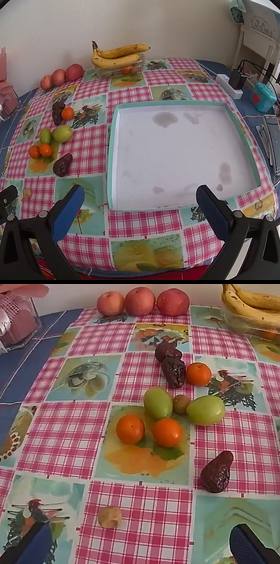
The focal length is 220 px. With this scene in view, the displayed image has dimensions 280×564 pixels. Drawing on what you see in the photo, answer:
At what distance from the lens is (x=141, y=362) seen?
0.372 meters

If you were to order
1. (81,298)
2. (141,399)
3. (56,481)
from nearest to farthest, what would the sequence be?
(56,481), (141,399), (81,298)

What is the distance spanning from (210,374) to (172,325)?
0.196 m

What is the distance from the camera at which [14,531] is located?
215 millimetres

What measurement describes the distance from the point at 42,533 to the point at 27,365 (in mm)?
438

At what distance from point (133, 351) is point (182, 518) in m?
0.303

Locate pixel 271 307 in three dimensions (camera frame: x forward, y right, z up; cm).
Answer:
(37.0, 29.3, 28.2)

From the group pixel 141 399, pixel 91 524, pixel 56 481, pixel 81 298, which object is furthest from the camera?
pixel 81 298

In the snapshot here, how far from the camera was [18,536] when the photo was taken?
211 mm

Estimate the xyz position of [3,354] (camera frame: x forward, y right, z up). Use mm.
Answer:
(486, -374, 210)

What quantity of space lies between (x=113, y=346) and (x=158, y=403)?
201 millimetres

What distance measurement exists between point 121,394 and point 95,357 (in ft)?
0.390

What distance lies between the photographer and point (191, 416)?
0.875ft

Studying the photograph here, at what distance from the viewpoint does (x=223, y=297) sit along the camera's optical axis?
0.397 m

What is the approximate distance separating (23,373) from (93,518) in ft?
1.142

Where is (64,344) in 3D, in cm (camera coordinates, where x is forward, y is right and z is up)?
(44.1, -16.7, 18.6)

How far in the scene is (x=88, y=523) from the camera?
0.219 metres

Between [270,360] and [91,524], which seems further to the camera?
[270,360]

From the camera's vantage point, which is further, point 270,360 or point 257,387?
point 270,360

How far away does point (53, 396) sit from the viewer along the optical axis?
0.345 m

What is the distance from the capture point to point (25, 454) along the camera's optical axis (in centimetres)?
28.3

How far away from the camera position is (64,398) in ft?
1.113

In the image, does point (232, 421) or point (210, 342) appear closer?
point (232, 421)
